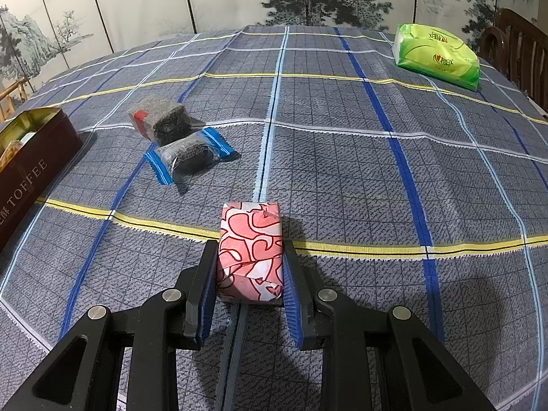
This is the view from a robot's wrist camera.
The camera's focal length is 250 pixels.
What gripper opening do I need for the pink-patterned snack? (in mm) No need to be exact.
29 millimeters
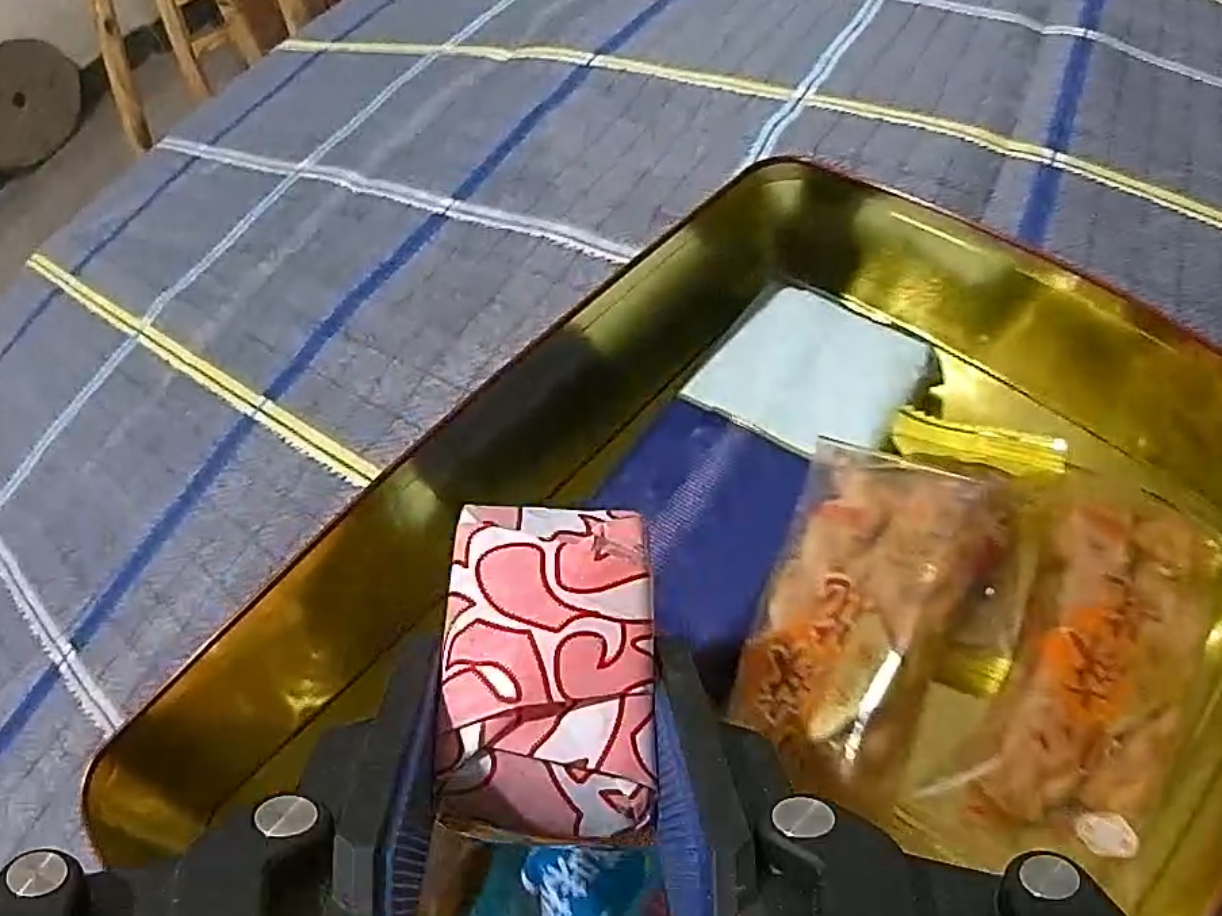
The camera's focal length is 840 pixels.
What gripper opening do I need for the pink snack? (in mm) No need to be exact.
29 millimeters
